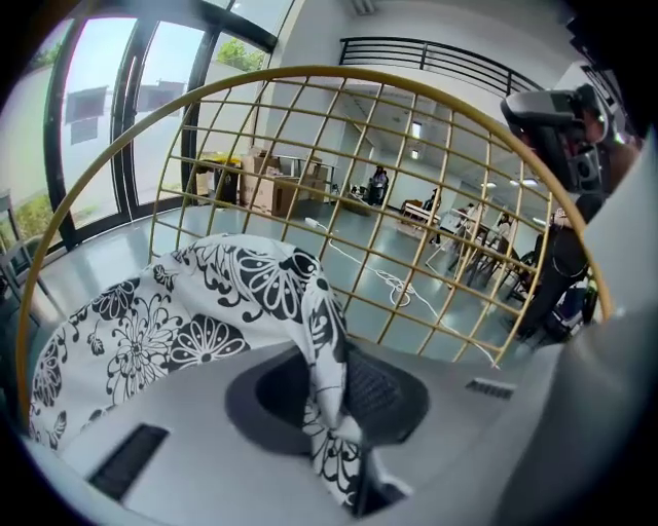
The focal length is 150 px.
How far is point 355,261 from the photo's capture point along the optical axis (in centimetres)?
129.5

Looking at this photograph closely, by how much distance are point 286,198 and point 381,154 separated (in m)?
6.10

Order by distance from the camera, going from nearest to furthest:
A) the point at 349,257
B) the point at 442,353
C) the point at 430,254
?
the point at 442,353, the point at 349,257, the point at 430,254

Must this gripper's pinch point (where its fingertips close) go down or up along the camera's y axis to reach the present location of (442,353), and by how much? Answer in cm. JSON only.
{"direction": "down", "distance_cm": 47.0}

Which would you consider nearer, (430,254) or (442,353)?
(442,353)

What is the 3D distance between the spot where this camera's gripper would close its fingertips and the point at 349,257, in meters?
1.24

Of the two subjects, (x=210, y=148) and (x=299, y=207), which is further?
(x=299, y=207)

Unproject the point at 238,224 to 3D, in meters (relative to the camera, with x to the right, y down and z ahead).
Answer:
(-0.878, -0.369, 1.375)

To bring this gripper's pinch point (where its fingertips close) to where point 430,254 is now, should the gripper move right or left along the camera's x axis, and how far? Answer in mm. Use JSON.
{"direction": "right", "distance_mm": 1471}

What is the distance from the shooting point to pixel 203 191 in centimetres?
156.1

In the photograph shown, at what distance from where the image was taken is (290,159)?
1.79 metres

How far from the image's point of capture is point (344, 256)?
4.399ft

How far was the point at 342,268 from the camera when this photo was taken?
116.5 cm

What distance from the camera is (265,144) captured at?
1.76m

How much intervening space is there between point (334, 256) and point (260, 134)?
6.646ft

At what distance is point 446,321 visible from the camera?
0.93m

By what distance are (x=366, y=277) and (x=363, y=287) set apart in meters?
0.12

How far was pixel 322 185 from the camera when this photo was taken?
2931 millimetres

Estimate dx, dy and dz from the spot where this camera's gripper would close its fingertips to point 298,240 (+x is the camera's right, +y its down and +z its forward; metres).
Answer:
(-0.282, -0.253, 1.331)

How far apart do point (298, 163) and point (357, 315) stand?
2021mm

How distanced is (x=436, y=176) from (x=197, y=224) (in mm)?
7382

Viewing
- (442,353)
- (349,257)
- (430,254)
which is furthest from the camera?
(430,254)

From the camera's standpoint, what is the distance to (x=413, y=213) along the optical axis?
2.28 meters

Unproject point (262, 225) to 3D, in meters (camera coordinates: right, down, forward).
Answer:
(-0.653, -0.368, 1.471)

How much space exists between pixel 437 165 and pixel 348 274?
6.78 metres

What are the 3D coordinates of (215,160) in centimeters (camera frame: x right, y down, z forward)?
(-124.2, -112.4, 131.1)
